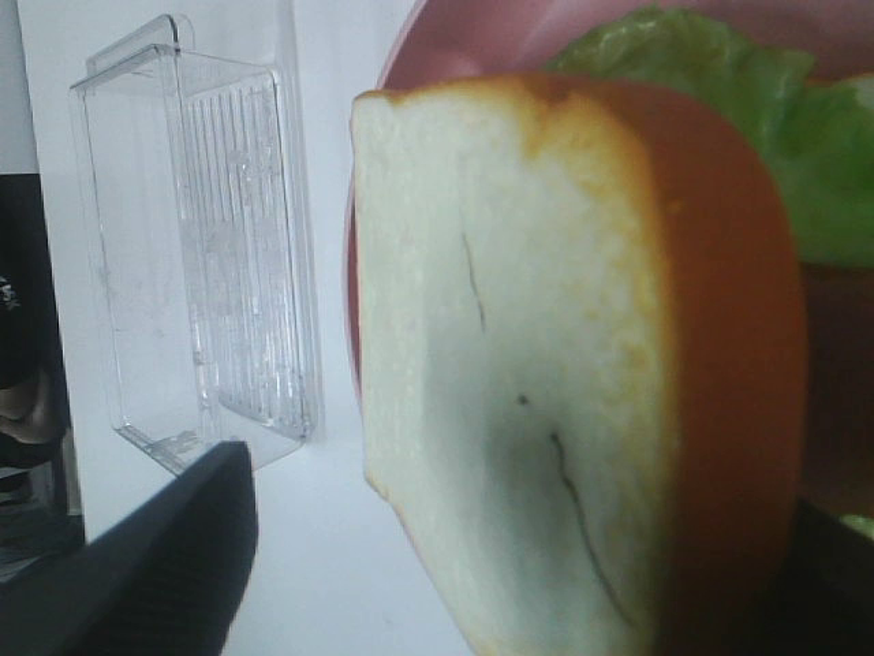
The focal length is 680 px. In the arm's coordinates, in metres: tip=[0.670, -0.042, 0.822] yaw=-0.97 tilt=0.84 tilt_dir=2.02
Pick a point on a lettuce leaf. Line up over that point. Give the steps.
Lettuce leaf: pixel (811, 130)
Spot straight below the gripper: (676, 370)
Offset right in the picture ≈ 0.032 m
Offset up in the picture ≈ 0.061 m
Picture right, in the arm's axes = (cos(yaw), sin(yaw)) = (cos(-0.97), sin(-0.97)) = (0.565, -0.825)
Picture up, in the arm's axes = (-sin(yaw), cos(yaw)) = (0.825, 0.565)
Move = offset right × picture right + offset up × picture up = 0.032 × (0.565, -0.825) + 0.061 × (0.825, 0.565) = (0.068, 0.008) m
Target = tip + move = (0.670, -0.042) + (0.068, 0.008) = (0.738, -0.034) m
Length of the move = √(0.068² + 0.008²) = 0.068 m
Lined up already (within 0.02 m)? 0.068 ≥ 0.02, so no
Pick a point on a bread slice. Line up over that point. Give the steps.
Bread slice: pixel (581, 321)
Spot straight below the gripper: (676, 370)
Offset right in the picture ≈ 0.034 m (measured in the arm's xy plane; from this camera angle, the point appears left of the landing spot)
Offset up in the picture ≈ 0.040 m
Picture right, in the arm's axes = (cos(yaw), sin(yaw)) = (cos(-0.97), sin(-0.97)) = (0.565, -0.825)
Picture up, in the arm's axes = (-sin(yaw), cos(yaw)) = (0.825, 0.565)
Move = offset right × picture right + offset up × picture up = 0.034 × (0.565, -0.825) + 0.040 × (0.825, 0.565) = (0.052, -0.005) m
Target = tip + move = (0.670, -0.042) + (0.052, -0.005) = (0.722, -0.047) m
Length of the move = √(0.052² + (-0.005)²) = 0.052 m
Lined up already (within 0.02 m)? 0.052 ≥ 0.02, so no
